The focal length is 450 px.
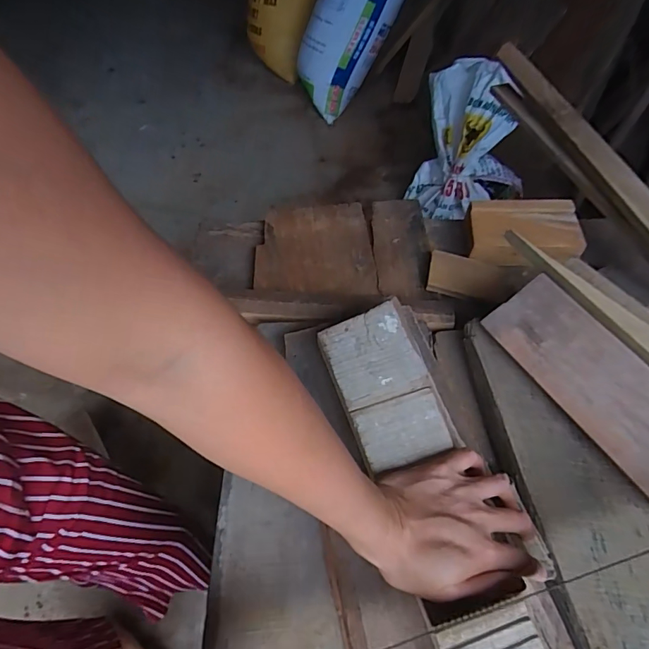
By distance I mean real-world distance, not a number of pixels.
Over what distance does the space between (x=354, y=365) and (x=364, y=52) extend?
185.8cm

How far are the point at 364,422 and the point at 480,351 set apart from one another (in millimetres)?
168

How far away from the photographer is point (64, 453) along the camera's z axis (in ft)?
1.627

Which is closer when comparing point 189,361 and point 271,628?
point 189,361

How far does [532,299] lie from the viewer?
474 millimetres

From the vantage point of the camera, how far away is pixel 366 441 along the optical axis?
1.322ft

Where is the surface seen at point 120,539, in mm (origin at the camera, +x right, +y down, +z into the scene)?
(-246, 259, 548)

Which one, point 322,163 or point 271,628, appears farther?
point 322,163

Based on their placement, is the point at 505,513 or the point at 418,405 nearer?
the point at 505,513

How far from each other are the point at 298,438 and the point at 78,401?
3.859 ft

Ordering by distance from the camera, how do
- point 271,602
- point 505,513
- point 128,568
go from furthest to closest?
point 128,568
point 271,602
point 505,513

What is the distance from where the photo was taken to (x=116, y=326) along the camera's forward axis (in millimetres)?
154

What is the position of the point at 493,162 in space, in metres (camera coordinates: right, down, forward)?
(0.553, -0.530, 1.487)

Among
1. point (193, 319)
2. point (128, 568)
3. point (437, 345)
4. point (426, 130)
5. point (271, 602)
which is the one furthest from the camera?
point (426, 130)

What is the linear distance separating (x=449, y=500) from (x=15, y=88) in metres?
0.353

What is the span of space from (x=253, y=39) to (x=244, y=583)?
2333 mm

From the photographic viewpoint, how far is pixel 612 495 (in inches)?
16.46

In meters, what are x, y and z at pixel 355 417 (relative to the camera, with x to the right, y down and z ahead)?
(0.028, 0.086, 0.416)

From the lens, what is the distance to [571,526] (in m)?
0.404

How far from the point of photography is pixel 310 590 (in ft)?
1.304

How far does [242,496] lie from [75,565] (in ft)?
0.810

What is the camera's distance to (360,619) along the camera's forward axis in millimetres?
369

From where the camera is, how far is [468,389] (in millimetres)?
498
